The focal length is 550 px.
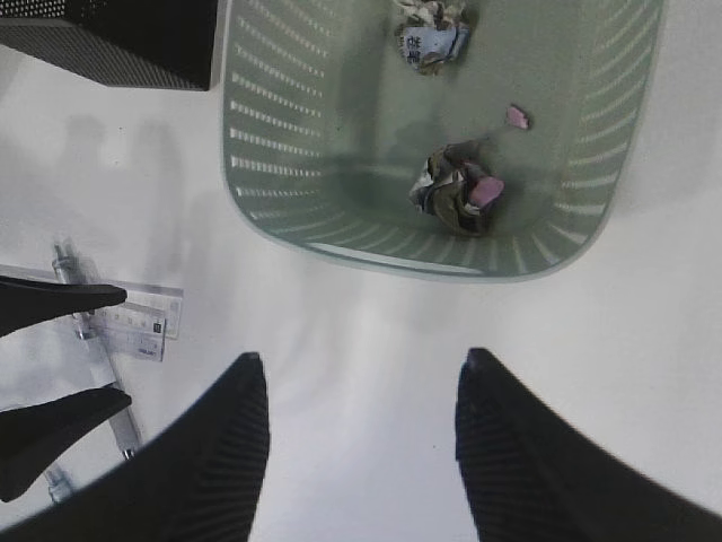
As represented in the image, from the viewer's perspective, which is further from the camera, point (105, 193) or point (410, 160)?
point (105, 193)

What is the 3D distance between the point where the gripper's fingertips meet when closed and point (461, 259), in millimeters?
118

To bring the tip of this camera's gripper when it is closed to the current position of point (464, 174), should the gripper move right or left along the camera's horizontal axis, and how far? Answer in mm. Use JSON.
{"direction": "right", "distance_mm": 50}

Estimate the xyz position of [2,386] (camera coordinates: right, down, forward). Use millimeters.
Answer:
(-237, 90, 367)

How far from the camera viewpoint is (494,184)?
0.263 m

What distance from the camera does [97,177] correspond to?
13.61 inches

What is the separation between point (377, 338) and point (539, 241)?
104mm

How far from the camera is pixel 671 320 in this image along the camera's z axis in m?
0.263

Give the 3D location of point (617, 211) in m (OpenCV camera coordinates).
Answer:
(0.123, -0.019, 0.269)

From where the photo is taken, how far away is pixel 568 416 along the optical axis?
0.276 m

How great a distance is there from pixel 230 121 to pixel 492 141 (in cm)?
13.2

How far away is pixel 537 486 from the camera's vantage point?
0.073 m

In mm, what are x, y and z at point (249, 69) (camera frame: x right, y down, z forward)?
(-48, -76, 235)

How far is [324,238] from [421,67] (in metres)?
0.112

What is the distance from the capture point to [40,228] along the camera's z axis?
357mm

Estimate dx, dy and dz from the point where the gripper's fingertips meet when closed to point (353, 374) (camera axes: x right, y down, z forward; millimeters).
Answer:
(-4, 43, 183)

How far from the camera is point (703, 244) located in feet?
0.852

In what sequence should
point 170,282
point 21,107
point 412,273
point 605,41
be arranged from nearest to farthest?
point 412,273 → point 605,41 → point 170,282 → point 21,107

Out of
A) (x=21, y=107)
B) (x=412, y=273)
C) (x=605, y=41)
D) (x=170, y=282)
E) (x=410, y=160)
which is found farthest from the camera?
(x=21, y=107)

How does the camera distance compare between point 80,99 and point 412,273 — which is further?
point 80,99

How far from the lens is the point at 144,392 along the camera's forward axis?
1.110ft

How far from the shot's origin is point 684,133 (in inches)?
10.29

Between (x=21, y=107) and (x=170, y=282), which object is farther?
(x=21, y=107)

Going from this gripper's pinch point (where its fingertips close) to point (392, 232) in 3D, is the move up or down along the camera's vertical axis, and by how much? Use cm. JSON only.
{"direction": "up", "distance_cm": 3.5}

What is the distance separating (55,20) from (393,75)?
15.6 cm

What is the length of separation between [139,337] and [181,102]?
0.471 ft

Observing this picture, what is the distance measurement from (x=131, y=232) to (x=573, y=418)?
0.888ft
